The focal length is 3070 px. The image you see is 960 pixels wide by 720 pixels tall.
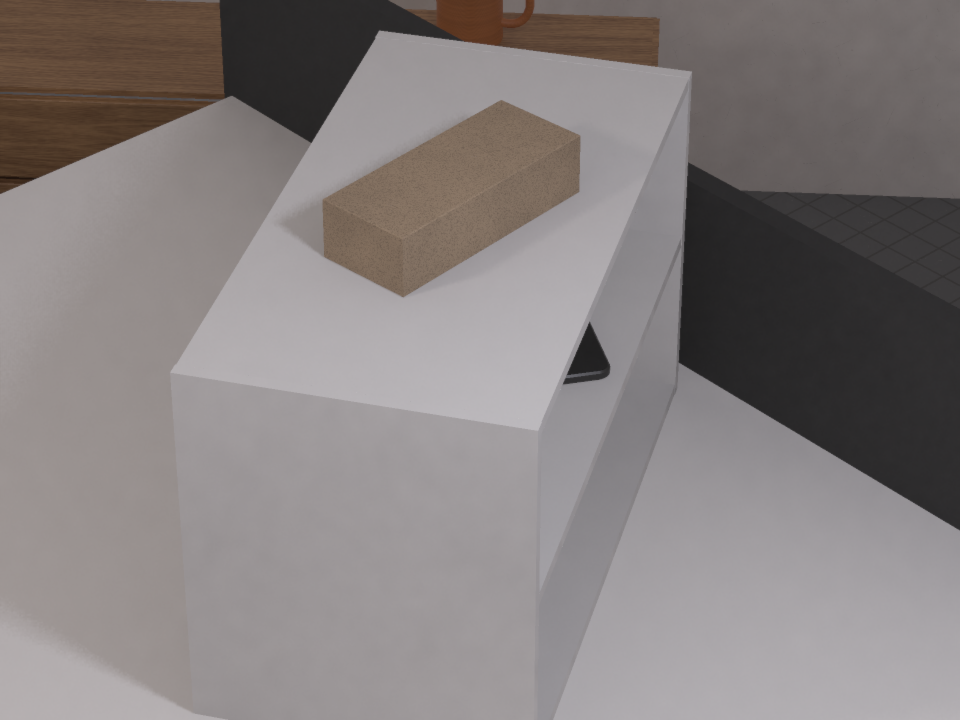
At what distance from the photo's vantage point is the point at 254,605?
2138 mm

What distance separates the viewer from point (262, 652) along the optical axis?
216.1 cm

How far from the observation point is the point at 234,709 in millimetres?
2200

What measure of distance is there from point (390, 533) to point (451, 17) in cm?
145.1

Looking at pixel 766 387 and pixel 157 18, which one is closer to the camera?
pixel 766 387

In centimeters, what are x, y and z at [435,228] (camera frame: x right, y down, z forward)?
(-3.1, -9.0, 211.2)

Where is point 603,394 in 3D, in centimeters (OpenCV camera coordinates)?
(9.1, 2.6, 227.2)

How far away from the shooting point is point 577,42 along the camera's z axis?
11.382ft

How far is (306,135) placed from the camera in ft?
9.425

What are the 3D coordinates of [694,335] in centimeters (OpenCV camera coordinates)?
(17.8, -2.0, 254.6)

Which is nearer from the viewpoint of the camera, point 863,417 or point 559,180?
point 559,180

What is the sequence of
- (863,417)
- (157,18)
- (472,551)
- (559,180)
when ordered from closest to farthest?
(472,551) < (559,180) < (863,417) < (157,18)

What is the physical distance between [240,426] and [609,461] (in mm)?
475

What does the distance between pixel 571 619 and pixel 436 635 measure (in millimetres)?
200

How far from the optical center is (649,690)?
223.4 centimetres

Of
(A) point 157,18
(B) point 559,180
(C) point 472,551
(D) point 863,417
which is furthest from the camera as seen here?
(A) point 157,18

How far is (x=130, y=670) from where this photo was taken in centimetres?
225.1

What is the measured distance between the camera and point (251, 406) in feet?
6.691

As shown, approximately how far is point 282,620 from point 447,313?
246 mm

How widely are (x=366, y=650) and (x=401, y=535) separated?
11.0cm

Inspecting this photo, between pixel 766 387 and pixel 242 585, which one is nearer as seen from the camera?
pixel 242 585

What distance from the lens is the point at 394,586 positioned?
2095mm

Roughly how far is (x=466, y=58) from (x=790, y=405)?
1.276 feet
